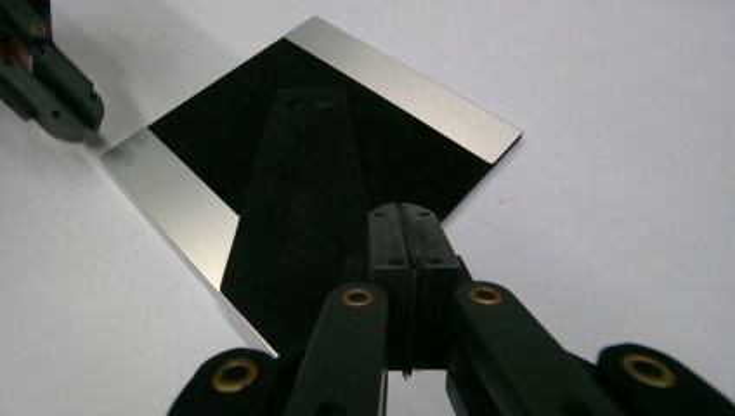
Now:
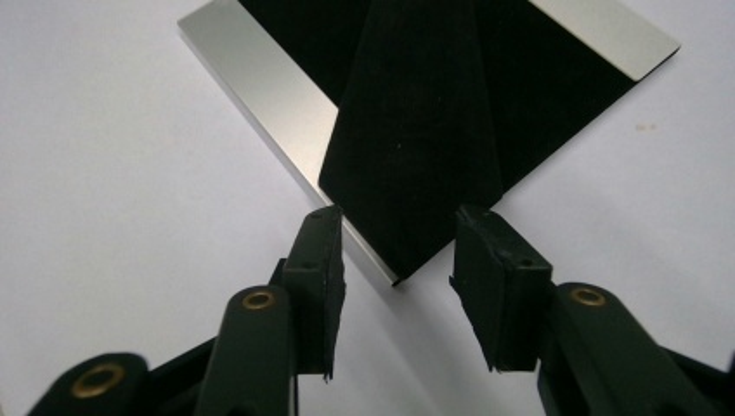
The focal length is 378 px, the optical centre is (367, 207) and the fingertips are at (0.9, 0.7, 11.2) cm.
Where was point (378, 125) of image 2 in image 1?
[272, 229]
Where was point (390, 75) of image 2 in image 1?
[282, 184]
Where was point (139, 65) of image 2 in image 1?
[61, 198]
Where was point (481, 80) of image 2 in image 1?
[361, 179]
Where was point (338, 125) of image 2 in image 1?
[238, 234]
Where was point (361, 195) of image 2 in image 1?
[258, 296]
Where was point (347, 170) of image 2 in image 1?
[246, 275]
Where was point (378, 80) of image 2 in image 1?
[271, 189]
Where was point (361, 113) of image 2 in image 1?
[258, 221]
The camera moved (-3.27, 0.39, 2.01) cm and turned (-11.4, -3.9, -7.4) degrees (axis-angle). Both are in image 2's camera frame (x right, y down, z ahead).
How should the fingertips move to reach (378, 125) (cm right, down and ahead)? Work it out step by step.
In image 1: (272, 229)
Lens distortion: small
With the camera's turn undone = (272, 229) rotated by (11.4, 3.9, 7.4) degrees = (301, 143)
Disparity in x = 301 - 378 = -77 px
Pixels from centre = 301 - 367 = -66 px
Depth = (focal length * move right - pixels from centre * move ahead) / disparity = (378 * (-3.27) - (-66) * 2.01) / (-77) = (-1236.06 - (-132.66)) / (-77) = -1103.4 / (-77) = 14.3 cm
Right of the camera = (x - centre x) * depth / focal length = (378 - 367) * 14.3 / 378 = 0.4 cm
Down from the camera = (y - centre y) * depth / focal length = (125 - 207) * 14.3 / 378 = -3.1 cm
Offset = (right, down, depth) - fingertips = (0.4, -3.1, 14.3) - (0.9, 0.7, 11.2) = (-0.5, -3.8, 3.1) cm
Between the fingers? no
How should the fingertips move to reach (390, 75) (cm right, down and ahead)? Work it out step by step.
In image 1: (282, 184)
Lens distortion: small
With the camera's turn undone = (282, 184) rotated by (11.4, 3.9, 7.4) degrees = (315, 98)
Disparity in x = 315 - 390 = -75 px
Pixels from centre = 315 - 367 = -52 px
Depth = (focal length * move right - pixels from centre * move ahead) / disparity = (378 * (-3.27) - (-52) * 2.01) / (-75) = (-1236.06 - (-104.52)) / (-75) = -1131.54 / (-75) = 15.1 cm
Right of the camera = (x - centre x) * depth / focal length = (390 - 367) * 15.1 / 378 = 0.9 cm
Down from the camera = (y - centre y) * depth / focal length = (75 - 207) * 15.1 / 378 = -5.3 cm
Offset = (right, down, depth) - fingertips = (0.9, -5.3, 15.1) - (0.9, 0.7, 11.2) = (0.0, -6.0, 3.9) cm
Between the fingers? no
